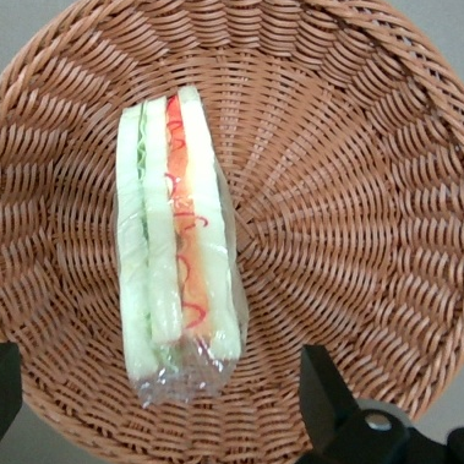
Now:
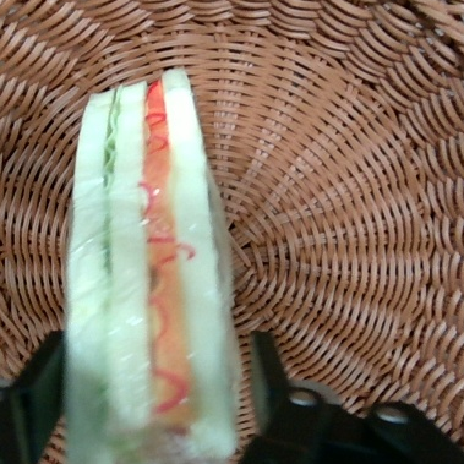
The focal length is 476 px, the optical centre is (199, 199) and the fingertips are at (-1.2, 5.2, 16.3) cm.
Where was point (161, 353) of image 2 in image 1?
[187, 291]
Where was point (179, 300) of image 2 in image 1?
[198, 254]
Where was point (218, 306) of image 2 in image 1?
[227, 258]
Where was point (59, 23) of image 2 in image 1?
[97, 56]
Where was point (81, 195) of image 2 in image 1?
[122, 185]
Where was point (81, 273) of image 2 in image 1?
[126, 240]
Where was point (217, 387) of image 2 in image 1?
[227, 312]
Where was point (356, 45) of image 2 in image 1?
[327, 60]
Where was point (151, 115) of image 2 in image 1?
[171, 123]
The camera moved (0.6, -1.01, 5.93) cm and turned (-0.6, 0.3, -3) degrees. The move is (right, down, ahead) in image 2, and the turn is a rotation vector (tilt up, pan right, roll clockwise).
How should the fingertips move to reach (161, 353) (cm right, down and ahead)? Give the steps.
Same point in image 1: (187, 291)
Lens distortion: small
With the camera's turn undone = (187, 291) rotated by (0.6, -0.3, 3) degrees = (180, 285)
Disparity in y = 285 − 353 = -68 px
Pixels from centre = 285 − 199 = 86 px
Depth = (focal length × move down − pixels from centre × move ahead) ÷ disparity = (476 × (-1.01) − 86 × 5.93) ÷ (-68) = (-480.76 − 509.98) ÷ (-68) = -990.74 ÷ (-68) = 14.6 cm
Right of the camera = (x − centre x) × depth ÷ focal length = (161 − 199) × 14.6 ÷ 476 = -1.2 cm
Down from the camera = (y − centre y) × depth ÷ focal length = (353 − 199) × 14.6 ÷ 476 = 4.7 cm
From the fingertips = (right, down, depth) − fingertips = (-1.2, 4.7, 14.6) − (-1.2, 5.2, 16.3) = (0.0, -0.5, -1.7) cm
Between the fingers? yes
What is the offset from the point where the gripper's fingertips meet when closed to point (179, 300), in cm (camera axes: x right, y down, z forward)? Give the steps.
Same point in image 1: (198, 254)
Lens distortion: small
With the camera's turn undone = (198, 254) rotated by (0.6, -0.3, 3) degrees = (193, 249)
Disparity in y = 249 − 300 = -51 px
Pixels from centre = 249 − 199 = 50 px
Depth = (focal length × move down − pixels from centre × move ahead) ÷ disparity = (476 × (-1.01) − 50 × 5.93) ÷ (-51) = (-480.76 − 296.5) ÷ (-51) = -777.26 ÷ (-51) = 15.2 cm
Right of the camera = (x − centre x) × depth ÷ focal length = (179 − 199) × 15.2 ÷ 476 = -0.6 cm
Down from the camera = (y − centre y) × depth ÷ focal length = (300 − 199) × 15.2 ÷ 476 = 3.2 cm
From the fingertips = (right, down, depth) − fingertips = (-0.6, 3.2, 15.2) − (-1.2, 5.2, 16.3) = (0.6, -2.0, -1.1) cm
Between the fingers? no
